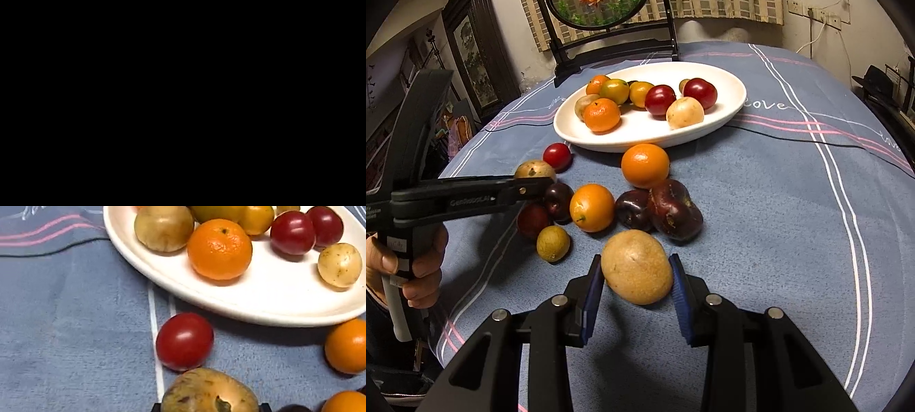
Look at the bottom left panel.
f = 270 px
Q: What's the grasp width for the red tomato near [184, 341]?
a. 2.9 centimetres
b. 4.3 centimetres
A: a.
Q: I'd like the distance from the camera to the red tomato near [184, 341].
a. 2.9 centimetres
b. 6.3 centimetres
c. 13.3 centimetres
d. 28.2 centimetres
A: c.
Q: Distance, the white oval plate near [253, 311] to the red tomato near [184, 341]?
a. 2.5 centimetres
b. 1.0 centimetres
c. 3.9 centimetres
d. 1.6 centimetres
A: c.
